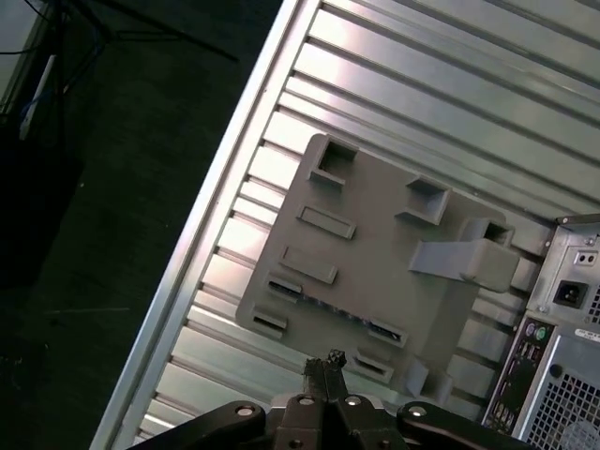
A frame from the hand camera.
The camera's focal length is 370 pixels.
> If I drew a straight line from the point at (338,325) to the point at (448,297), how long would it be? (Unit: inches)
4.5 inches.
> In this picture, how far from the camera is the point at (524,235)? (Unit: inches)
15.1 inches.
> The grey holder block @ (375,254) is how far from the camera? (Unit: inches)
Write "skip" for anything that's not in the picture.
14.7 inches.
